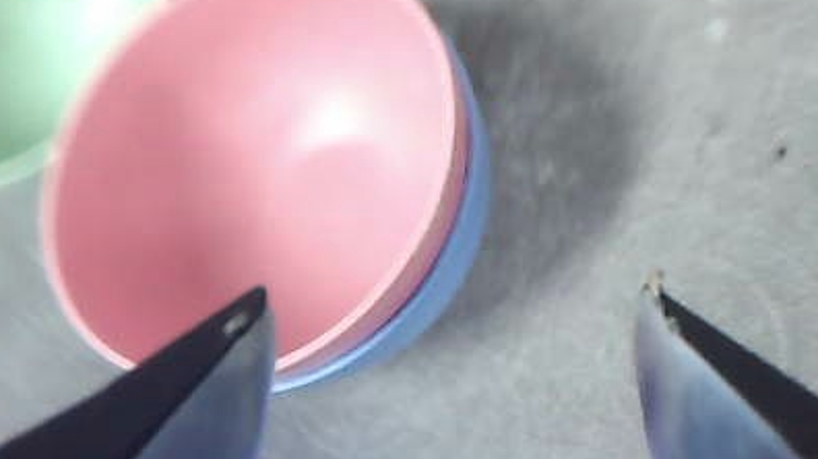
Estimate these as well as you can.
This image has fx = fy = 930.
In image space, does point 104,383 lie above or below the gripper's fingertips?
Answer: below
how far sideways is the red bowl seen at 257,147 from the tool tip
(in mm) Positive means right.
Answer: -82
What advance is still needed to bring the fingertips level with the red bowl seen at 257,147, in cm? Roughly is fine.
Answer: 24
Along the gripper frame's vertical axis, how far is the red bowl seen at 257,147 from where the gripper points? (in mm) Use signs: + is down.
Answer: 73
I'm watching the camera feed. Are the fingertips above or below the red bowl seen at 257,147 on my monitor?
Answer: below
